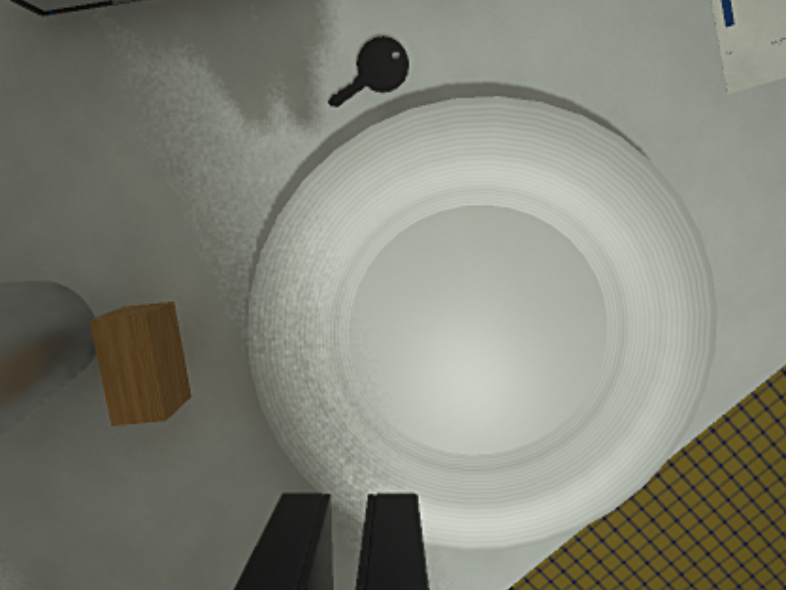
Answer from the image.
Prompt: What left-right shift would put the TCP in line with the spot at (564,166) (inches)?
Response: Right: 3.6 inches.

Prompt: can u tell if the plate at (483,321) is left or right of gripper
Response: Right.

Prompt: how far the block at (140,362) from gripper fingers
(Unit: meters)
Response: 0.210 meters.

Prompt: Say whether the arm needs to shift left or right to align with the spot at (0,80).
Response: Left.

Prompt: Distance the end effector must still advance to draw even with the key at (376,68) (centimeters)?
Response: 19.9 centimeters.

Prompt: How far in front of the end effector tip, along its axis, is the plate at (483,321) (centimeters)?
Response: 19.9 centimeters.

